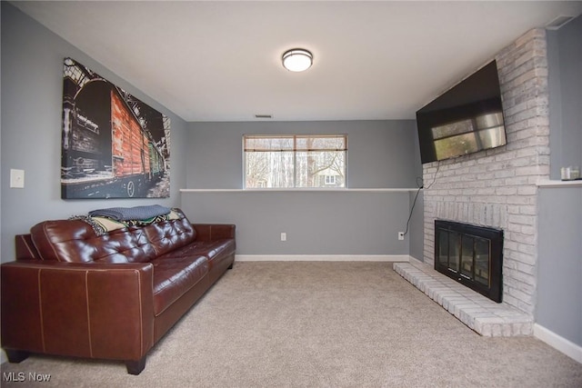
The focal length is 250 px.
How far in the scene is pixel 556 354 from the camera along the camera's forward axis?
5.32 feet

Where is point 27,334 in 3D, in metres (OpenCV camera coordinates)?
(-1.55, 0.83, 1.47)

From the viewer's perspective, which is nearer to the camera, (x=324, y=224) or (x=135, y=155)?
(x=135, y=155)

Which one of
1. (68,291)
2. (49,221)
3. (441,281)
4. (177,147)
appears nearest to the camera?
(68,291)

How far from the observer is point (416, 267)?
316 cm

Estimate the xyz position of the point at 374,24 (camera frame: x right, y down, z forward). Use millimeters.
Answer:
(587, -1194, 1761)

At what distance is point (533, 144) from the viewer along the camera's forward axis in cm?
185

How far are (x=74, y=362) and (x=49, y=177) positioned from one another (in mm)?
1269

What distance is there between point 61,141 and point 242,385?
2132 mm

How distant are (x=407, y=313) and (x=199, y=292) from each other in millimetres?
1867

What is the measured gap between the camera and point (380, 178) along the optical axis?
4.00m

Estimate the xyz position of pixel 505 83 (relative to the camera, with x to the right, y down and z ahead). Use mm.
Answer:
(1806, -935, 2104)

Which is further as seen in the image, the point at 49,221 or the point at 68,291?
the point at 49,221

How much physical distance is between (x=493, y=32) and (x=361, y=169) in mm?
2326

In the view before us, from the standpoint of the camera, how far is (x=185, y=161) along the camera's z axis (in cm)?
407

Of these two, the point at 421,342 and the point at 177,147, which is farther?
the point at 177,147

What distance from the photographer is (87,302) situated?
141 cm

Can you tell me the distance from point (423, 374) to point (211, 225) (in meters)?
2.87

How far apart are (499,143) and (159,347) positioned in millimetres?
3016

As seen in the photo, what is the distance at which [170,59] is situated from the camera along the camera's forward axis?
221 centimetres

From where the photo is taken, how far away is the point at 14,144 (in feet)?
5.22

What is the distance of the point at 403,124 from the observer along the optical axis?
3.99m

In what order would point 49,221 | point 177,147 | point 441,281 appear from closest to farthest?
point 49,221, point 441,281, point 177,147
